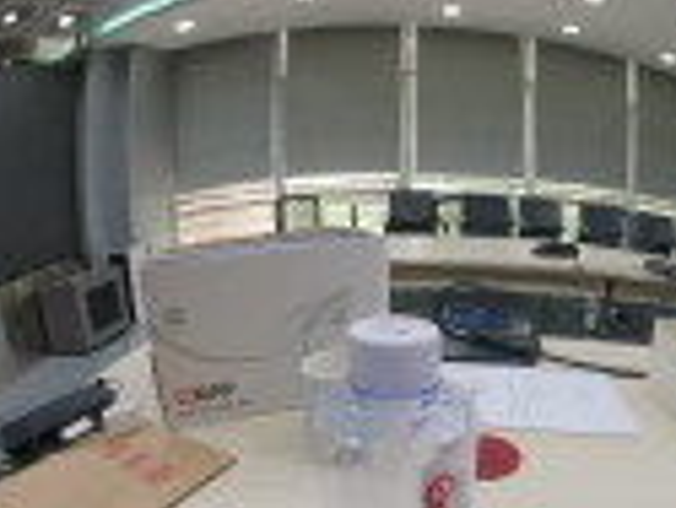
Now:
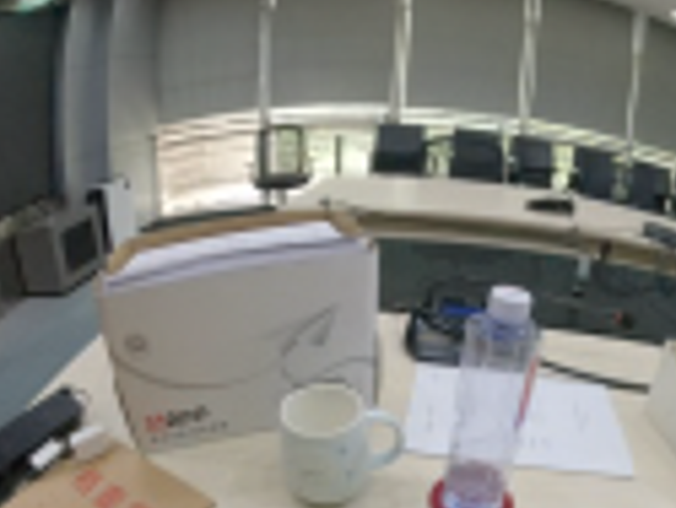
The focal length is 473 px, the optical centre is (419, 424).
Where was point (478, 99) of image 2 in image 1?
[485, 163]
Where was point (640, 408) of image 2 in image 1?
[641, 389]
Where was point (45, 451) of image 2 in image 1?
[77, 425]
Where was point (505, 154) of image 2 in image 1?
[514, 215]
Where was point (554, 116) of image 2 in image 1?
[558, 175]
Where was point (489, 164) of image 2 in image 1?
[499, 226]
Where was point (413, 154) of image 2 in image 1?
[425, 219]
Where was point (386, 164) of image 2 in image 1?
[400, 227]
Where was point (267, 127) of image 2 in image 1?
[283, 197]
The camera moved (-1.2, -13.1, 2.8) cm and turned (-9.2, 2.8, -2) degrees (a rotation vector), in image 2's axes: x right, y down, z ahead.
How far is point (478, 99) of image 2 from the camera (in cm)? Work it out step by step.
Match in image 1: (485, 163)
Lens distortion: too large to triangulate
Depth ≈ 404.7 cm
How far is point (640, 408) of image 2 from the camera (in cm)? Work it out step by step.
Match in image 1: (641, 389)
Lens distortion: too large to triangulate
Depth ≈ 66.6 cm
